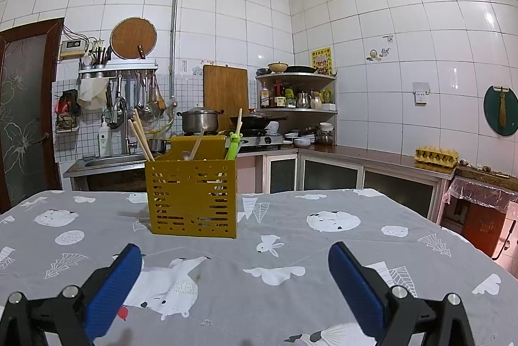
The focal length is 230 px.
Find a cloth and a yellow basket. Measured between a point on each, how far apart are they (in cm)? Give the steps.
Cloth: pixel (215, 324), depth ≈ 19.0 cm
Yellow basket: pixel (192, 196), depth ≈ 36.7 cm
Offset across the image ≈ 12.2 cm
Depth offset = 36.7 - 19.0 = 17.7 cm
Total distance = √(offset across the image² + depth offset²) = √(12.2² + 17.7²) = 21.5 cm
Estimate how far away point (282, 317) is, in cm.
19.7
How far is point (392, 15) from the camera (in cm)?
116.4
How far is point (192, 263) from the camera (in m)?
0.30
